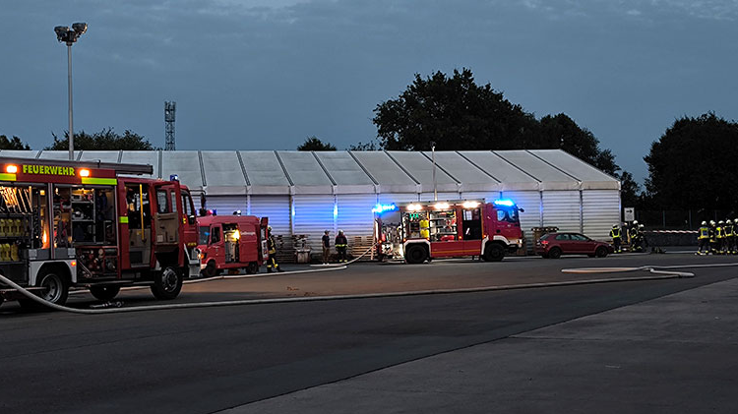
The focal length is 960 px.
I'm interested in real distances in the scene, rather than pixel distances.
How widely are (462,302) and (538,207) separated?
33.6 metres

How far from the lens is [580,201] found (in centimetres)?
5219

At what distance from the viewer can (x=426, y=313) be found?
1694 centimetres

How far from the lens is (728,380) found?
30.5 ft

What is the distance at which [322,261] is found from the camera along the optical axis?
47.6m

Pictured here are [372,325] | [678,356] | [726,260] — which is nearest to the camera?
[678,356]

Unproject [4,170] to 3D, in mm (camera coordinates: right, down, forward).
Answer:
(-7176, -716, 18767)

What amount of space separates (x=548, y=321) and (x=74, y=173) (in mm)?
10729

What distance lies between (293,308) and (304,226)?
30.3 metres

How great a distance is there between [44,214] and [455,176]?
35424 millimetres

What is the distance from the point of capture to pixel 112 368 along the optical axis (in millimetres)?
10906

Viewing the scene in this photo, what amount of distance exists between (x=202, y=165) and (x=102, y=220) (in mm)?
31299

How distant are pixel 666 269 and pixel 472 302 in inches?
492

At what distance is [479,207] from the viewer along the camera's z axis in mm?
43919

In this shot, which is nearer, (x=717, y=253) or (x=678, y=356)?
(x=678, y=356)

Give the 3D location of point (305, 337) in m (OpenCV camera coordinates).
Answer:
(-0.90, 1.85, 13.53)

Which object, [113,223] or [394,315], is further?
[113,223]

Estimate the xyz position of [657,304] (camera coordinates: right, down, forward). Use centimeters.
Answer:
(532, 179, 1768)

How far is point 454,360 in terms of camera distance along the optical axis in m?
11.0

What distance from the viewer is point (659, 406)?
7.98 m

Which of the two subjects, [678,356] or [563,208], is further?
[563,208]

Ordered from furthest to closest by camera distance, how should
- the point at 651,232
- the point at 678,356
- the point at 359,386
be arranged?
the point at 651,232, the point at 678,356, the point at 359,386

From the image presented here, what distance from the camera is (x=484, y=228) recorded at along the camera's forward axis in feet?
144
